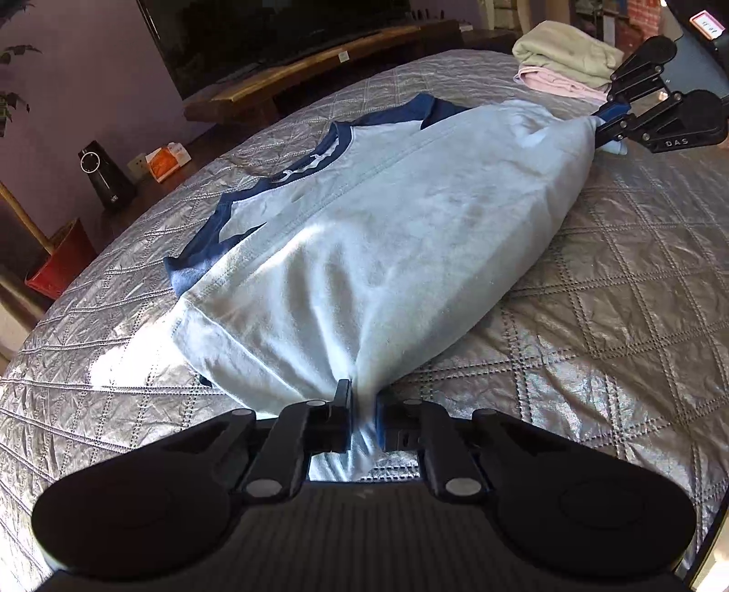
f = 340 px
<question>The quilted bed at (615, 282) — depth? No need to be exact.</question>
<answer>18 cm</answer>
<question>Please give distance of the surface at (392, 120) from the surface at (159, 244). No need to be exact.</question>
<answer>31 cm</answer>
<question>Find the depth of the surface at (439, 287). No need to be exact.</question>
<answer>17 cm</answer>
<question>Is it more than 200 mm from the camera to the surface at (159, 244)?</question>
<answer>yes</answer>
